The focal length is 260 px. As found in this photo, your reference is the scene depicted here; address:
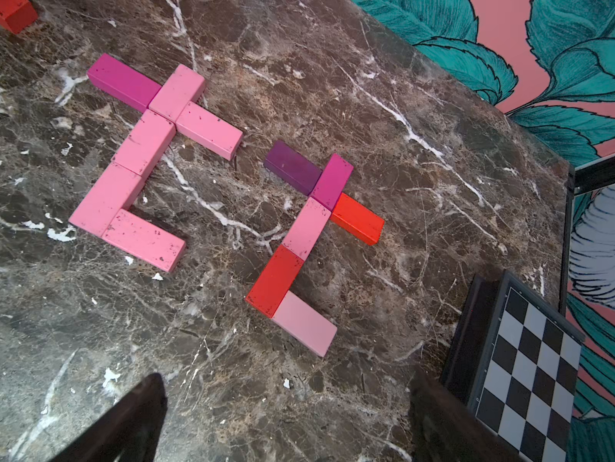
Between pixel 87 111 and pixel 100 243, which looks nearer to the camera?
pixel 100 243

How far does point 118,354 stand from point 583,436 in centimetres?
57.3

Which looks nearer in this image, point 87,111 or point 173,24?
point 87,111

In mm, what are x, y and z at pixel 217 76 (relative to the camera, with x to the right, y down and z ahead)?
(-105, -165, 294)

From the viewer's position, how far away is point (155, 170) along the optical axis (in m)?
0.245

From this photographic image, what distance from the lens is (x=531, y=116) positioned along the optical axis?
48.5 cm

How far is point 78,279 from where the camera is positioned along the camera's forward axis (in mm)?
201

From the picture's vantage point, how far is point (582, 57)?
0.402 meters

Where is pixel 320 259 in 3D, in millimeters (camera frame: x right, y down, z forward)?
(13, 29, 283)

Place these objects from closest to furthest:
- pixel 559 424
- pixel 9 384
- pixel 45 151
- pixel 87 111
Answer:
pixel 9 384, pixel 45 151, pixel 87 111, pixel 559 424

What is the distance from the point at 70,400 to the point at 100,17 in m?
0.347

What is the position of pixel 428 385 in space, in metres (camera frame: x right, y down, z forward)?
(0.039, 0.047, 0.088)

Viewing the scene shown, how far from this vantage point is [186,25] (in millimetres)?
297

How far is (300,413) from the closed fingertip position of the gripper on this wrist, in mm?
178

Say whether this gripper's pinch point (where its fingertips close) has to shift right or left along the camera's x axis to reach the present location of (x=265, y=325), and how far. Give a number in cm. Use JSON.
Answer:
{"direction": "left", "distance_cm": 3.3}

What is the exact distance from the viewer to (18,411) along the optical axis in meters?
0.169

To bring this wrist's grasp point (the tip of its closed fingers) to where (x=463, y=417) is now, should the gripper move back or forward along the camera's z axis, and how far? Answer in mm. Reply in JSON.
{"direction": "back", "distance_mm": 20}

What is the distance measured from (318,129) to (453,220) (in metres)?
0.210

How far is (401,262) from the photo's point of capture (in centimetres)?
31.9

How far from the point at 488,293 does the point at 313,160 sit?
9.84 inches

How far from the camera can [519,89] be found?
45.8cm

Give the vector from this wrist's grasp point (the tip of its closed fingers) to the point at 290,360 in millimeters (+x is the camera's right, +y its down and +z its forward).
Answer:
(-10, 63, 152)

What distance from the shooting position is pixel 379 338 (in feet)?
0.932

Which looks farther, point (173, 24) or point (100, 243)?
point (173, 24)

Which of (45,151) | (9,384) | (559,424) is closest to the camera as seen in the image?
(9,384)

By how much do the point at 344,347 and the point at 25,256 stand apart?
0.962 ft

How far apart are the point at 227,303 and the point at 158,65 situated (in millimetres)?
250
